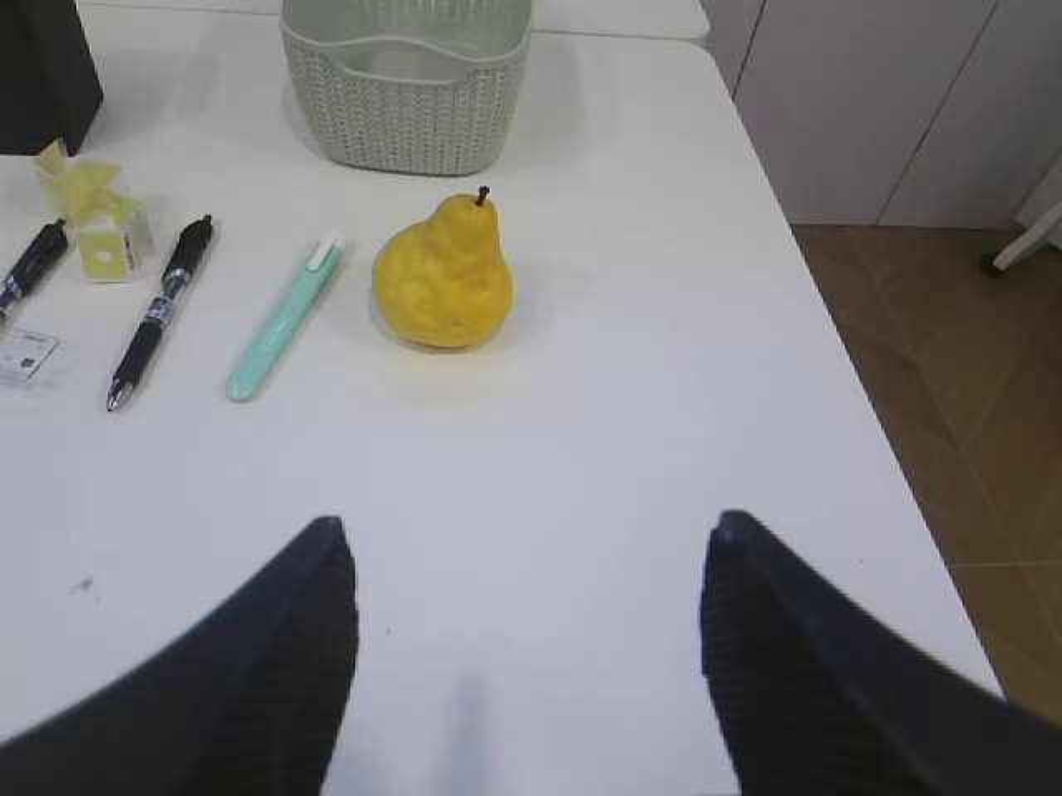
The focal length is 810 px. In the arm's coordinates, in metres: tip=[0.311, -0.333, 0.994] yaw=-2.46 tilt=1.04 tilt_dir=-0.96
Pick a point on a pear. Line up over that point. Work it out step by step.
Pear: pixel (443, 274)
Going straight down, the gripper lands at: (448, 780)
Gap right in the picture ≈ -0.013 m
Gap up in the picture ≈ 0.222 m
Picture right, in the arm's axes = (cos(yaw), sin(yaw)) = (cos(-2.46), sin(-2.46)) = (-0.777, -0.630)
Picture up, in the arm's axes = (-sin(yaw), cos(yaw)) = (0.630, -0.777)
Move = gap right × picture right + gap up × picture up = -0.013 × (-0.777, -0.630) + 0.222 × (0.630, -0.777) = (0.150, -0.164) m
Goal = tip + move = (0.311, -0.333) + (0.150, -0.164) = (0.461, -0.497) m
Distance to move = √(0.150² + (-0.164)²) = 0.222 m
Lined up before the move (within 0.02 m)? 0.222 ≥ 0.02, so no
